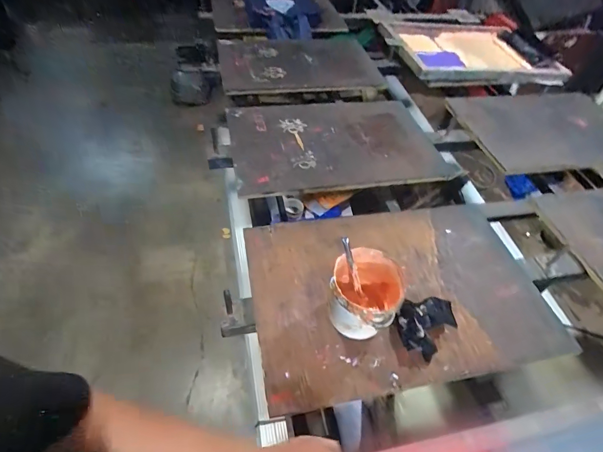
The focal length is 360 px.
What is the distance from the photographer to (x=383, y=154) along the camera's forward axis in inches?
42.37

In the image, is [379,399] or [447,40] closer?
[379,399]

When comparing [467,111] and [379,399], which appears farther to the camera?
[467,111]

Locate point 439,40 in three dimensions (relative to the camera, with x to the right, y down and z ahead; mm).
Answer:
(688, -929, 1787)

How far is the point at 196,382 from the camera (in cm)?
148.7

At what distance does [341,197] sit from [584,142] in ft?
3.23

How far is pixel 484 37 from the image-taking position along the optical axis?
184.8cm

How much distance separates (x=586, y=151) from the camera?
1.30 metres

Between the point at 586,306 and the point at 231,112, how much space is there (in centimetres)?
193.4

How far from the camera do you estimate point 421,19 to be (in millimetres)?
2042

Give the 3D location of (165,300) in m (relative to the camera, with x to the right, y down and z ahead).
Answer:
(-0.657, 0.358, 1.724)

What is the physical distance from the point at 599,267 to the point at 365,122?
778mm

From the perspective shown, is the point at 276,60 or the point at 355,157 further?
the point at 276,60

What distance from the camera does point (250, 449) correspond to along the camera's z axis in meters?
0.44

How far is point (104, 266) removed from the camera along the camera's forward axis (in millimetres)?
1796

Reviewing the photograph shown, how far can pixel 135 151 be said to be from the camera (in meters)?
2.56

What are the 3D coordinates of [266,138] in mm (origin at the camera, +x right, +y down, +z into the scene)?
(-105, -262, 1072)

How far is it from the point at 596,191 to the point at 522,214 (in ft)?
0.65

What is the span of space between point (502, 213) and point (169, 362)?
144.4cm

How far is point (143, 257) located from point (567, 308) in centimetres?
218.2

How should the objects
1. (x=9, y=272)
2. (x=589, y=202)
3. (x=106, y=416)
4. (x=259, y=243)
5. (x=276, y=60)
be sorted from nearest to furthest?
1. (x=106, y=416)
2. (x=259, y=243)
3. (x=589, y=202)
4. (x=276, y=60)
5. (x=9, y=272)

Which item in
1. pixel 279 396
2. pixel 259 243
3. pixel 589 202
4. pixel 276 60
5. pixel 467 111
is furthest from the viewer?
pixel 276 60

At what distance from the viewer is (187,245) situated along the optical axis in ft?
6.13
